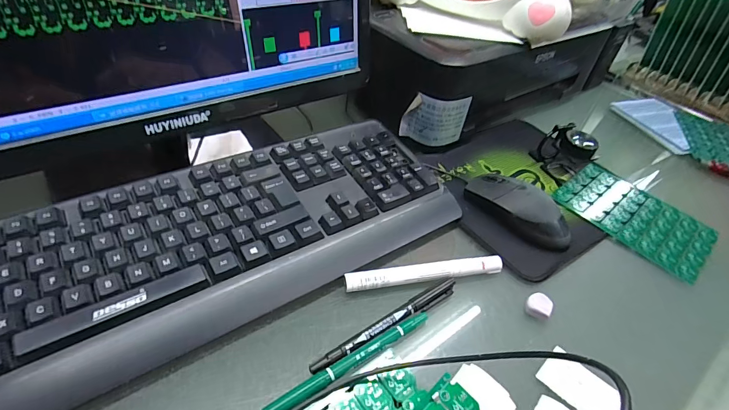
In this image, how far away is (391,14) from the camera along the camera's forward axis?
18.84 inches

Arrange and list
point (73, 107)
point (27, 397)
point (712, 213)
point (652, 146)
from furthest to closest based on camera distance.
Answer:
1. point (652, 146)
2. point (712, 213)
3. point (73, 107)
4. point (27, 397)

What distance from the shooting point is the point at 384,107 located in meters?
0.507

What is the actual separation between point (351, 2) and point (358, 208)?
0.218 meters

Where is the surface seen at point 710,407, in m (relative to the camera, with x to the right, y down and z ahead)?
(0.255, 0.149, 0.282)

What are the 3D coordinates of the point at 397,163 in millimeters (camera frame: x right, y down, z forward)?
(35, -44, 407)

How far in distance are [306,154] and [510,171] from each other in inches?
10.11

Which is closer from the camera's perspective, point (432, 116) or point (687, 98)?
point (432, 116)

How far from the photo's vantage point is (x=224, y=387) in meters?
0.255

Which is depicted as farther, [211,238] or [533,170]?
[533,170]

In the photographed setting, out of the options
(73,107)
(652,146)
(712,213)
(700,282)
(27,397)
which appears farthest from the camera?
(652,146)

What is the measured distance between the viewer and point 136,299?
263 mm

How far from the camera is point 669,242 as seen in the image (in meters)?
0.407

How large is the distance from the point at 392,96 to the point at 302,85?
0.125 meters

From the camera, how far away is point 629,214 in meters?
0.430

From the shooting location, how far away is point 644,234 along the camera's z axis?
1.358 feet

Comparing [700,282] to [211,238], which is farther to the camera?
[700,282]

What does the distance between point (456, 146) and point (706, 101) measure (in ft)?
1.681

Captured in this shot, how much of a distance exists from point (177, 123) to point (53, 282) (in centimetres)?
15.9

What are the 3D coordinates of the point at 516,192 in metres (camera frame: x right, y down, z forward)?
(0.154, -0.013, 0.390)

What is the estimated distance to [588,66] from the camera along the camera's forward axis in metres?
0.621

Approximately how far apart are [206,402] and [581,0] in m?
0.774

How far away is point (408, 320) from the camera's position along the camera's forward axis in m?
0.301
